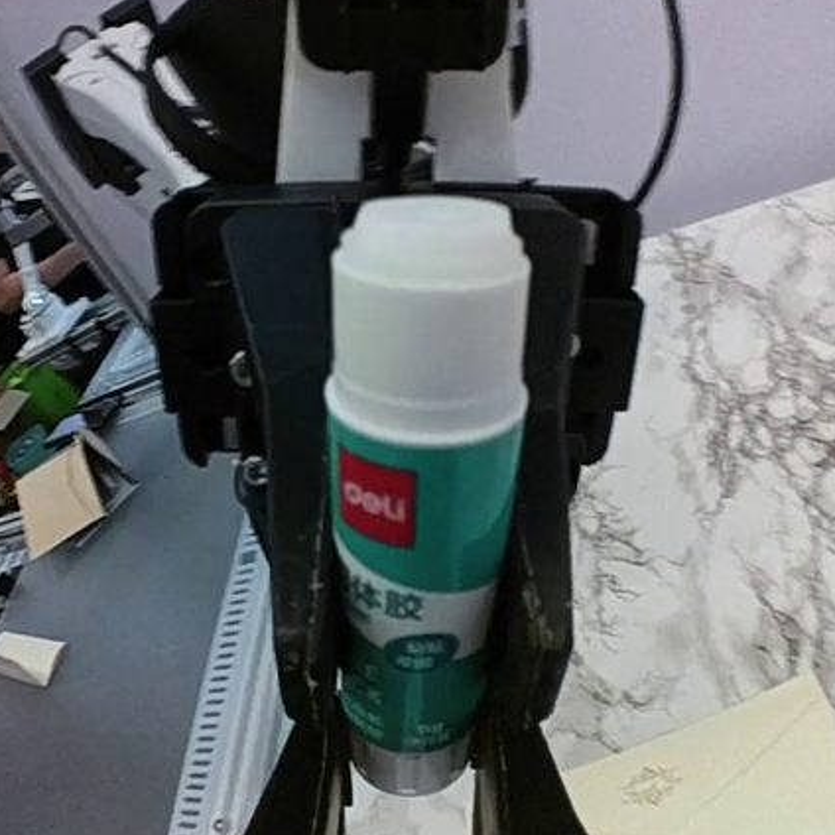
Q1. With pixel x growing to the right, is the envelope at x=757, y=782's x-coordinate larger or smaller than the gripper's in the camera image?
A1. larger

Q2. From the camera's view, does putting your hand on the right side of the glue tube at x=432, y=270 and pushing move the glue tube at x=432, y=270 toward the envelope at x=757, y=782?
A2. no

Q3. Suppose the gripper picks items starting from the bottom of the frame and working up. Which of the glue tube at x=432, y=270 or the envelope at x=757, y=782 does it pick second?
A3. the glue tube

